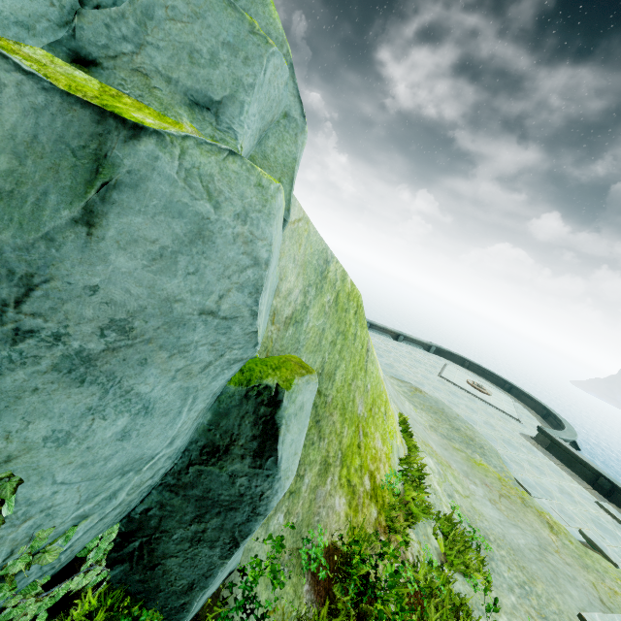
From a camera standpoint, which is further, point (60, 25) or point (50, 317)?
point (60, 25)

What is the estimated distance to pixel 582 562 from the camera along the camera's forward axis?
28.1 feet

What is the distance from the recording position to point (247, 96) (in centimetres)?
250

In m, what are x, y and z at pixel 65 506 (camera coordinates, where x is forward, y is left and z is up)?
(2.18, 1.72, -1.37)

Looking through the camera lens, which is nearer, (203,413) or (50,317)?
(50,317)

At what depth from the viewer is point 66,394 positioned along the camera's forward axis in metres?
1.91

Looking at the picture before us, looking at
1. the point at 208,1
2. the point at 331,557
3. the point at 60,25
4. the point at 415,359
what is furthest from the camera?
the point at 415,359

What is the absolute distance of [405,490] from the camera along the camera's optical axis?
247 inches

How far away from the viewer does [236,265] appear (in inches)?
85.4

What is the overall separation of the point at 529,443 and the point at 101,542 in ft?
68.9

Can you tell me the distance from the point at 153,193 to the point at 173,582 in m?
3.67

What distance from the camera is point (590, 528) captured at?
1159cm

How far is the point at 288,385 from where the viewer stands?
2982 mm

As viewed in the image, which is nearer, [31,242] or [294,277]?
[31,242]

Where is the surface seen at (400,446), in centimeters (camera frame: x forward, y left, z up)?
(696, -201, -306)

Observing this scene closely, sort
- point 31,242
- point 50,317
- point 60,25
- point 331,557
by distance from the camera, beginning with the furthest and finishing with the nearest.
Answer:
point 331,557 → point 60,25 → point 50,317 → point 31,242

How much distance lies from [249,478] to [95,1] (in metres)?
3.72

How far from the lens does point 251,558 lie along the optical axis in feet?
12.6

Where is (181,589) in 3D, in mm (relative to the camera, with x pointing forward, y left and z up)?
(3121, 1292, -2804)

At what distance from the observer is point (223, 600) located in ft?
12.0

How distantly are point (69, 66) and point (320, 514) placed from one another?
5.54 m

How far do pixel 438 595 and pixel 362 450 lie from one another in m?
2.65

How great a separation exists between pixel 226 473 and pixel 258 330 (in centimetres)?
146
